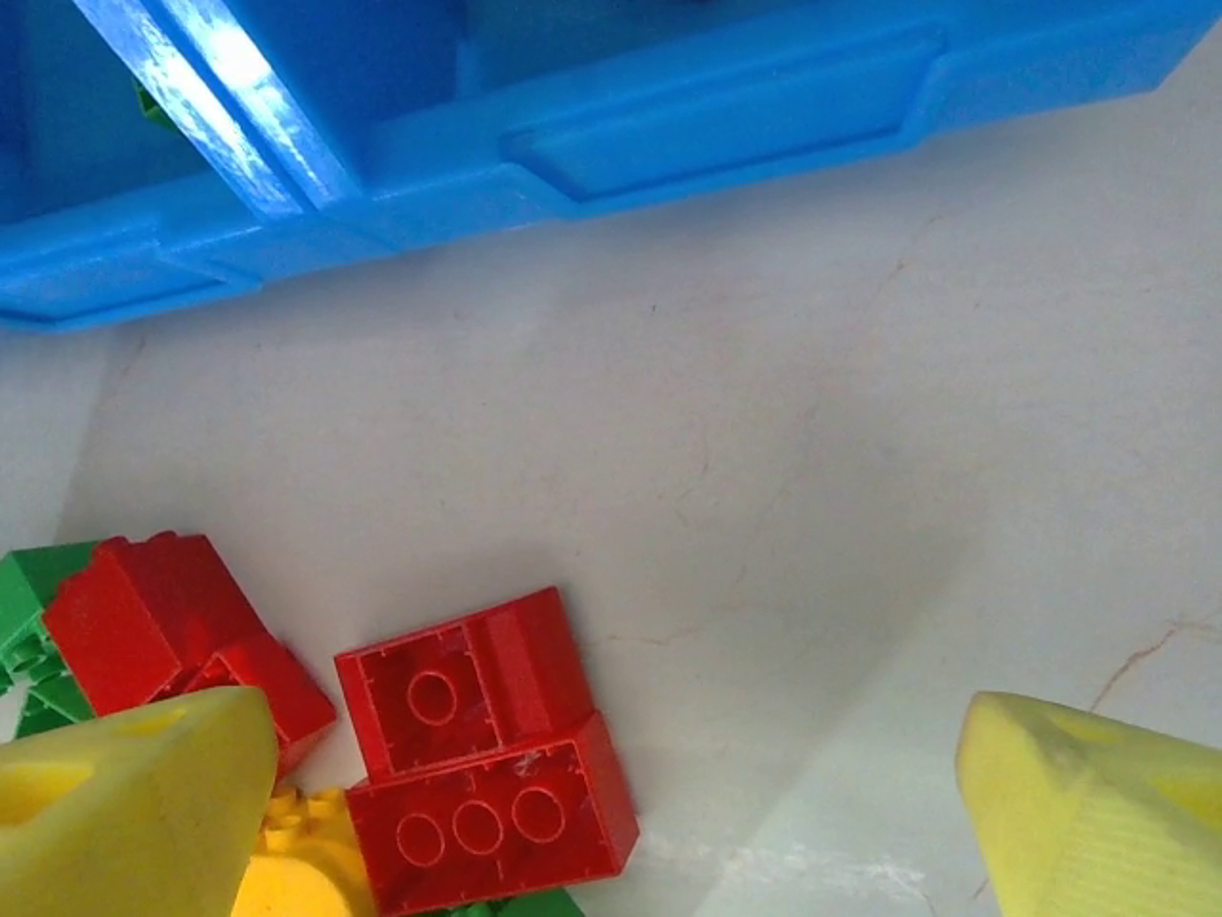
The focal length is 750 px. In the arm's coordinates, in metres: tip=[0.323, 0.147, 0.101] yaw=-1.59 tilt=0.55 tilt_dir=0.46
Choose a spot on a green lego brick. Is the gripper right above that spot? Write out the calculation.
Green lego brick: pixel (31, 574)
Spot straight below the gripper: (716, 604)
Error right in the picture ≈ -0.181 m
Error up in the picture ≈ 0.004 m
Picture right, in the arm's axes = (cos(yaw), sin(yaw)) = (cos(-1.59), sin(-1.59)) = (-0.019, -1.000)
Picture up, in the arm's axes = (-sin(yaw), cos(yaw)) = (1.000, -0.019)
Move = error right · picture right + error up · picture up = -0.181 · (-0.019, -1.000) + 0.004 · (1.000, -0.019) = (0.007, 0.181) m
New position = tip + move = (0.323, 0.147) + (0.007, 0.181) = (0.330, 0.328) m
Distance to move = √(0.007² + 0.181²) = 0.181 m
Lined up (within 0.02 m)? 0.181 ≥ 0.02, so no
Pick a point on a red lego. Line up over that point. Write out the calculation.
Red lego: pixel (482, 682)
Spot straight below the gripper: (716, 604)
Error right in the picture ≈ -0.049 m
Error up in the picture ≈ -0.016 m
Picture right, in the arm's axes = (cos(yaw), sin(yaw)) = (cos(-1.59), sin(-1.59)) = (-0.019, -1.000)
Picture up, in the arm's axes = (-sin(yaw), cos(yaw)) = (1.000, -0.019)
Move = error right · picture right + error up · picture up = -0.049 · (-0.019, -1.000) + (-0.016) · (1.000, -0.019) = (-0.015, 0.049) m
New position = tip + move = (0.323, 0.147) + (-0.015, 0.049) = (0.308, 0.196) m
Distance to move = √((-0.015)² + 0.049²) = 0.051 m
Lined up already (within 0.02 m)? 0.051 ≥ 0.02, so no
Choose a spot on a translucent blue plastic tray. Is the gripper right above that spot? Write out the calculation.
Translucent blue plastic tray: pixel (354, 128)
Spot straight below the gripper: (716, 604)
Error right in the picture ≈ -0.057 m
Error up in the picture ≈ 0.094 m
Picture right, in the arm's axes = (cos(yaw), sin(yaw)) = (cos(-1.59), sin(-1.59)) = (-0.019, -1.000)
Picture up, in the arm's axes = (-sin(yaw), cos(yaw)) = (1.000, -0.019)
Move = error right · picture right + error up · picture up = -0.057 · (-0.019, -1.000) + 0.094 · (1.000, -0.019) = (0.095, 0.055) m
New position = tip + move = (0.323, 0.147) + (0.095, 0.055) = (0.418, 0.202) m
Distance to move = √(0.095² + 0.055²) = 0.110 m
Lined up (within 0.02 m)? 0.110 ≥ 0.02, so no
